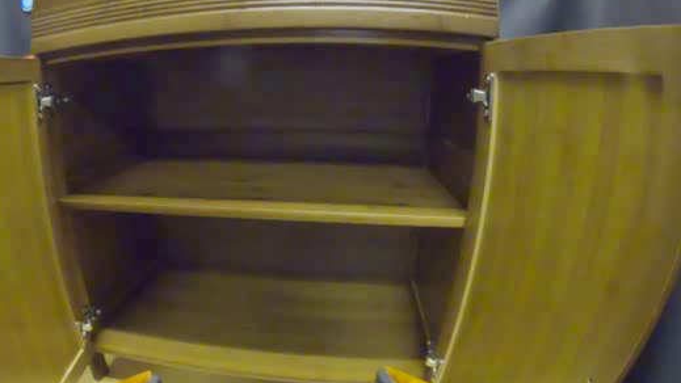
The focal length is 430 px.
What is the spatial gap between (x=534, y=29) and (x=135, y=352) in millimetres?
1212

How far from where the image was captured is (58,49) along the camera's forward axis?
40.6 cm

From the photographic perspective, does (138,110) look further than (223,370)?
Yes

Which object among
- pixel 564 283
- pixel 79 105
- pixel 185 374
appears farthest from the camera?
pixel 185 374

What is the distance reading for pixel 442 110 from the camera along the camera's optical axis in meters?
0.66

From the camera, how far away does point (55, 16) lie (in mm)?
393

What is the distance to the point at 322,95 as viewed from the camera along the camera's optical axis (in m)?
0.78

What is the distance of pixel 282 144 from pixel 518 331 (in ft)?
1.91

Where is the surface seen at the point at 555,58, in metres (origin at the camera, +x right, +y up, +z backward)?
(0.177, 0.121, -0.291)

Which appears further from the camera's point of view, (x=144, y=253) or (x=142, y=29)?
(x=144, y=253)

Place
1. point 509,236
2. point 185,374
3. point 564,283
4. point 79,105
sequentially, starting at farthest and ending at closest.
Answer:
point 185,374
point 79,105
point 509,236
point 564,283

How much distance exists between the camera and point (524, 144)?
0.36 m

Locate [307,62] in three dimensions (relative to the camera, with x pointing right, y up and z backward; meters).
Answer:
(-0.054, 0.276, -0.753)

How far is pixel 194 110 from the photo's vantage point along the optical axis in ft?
2.51

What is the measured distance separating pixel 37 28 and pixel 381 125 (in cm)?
61.3

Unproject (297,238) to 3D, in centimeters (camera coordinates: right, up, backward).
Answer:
(-8.8, -10.8, -85.1)

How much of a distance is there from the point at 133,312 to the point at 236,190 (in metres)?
0.36

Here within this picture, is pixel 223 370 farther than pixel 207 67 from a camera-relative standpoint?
No

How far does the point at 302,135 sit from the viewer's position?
0.80 metres

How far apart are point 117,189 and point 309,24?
36.9 centimetres

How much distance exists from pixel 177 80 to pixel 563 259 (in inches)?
28.64

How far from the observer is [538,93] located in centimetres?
32.8

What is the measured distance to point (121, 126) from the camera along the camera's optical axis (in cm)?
65.6
